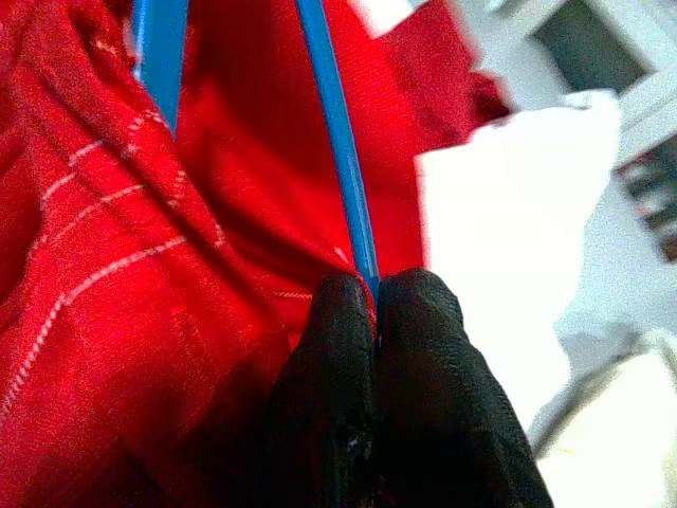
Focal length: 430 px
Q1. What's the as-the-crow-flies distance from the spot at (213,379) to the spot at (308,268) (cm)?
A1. 4.4

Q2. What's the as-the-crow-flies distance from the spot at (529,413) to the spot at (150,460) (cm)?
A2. 25.0

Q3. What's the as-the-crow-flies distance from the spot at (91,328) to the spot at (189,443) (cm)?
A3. 2.3

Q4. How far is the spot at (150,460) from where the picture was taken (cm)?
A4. 6.1

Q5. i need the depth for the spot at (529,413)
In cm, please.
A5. 25.6

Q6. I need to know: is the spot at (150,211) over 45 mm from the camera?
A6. Yes

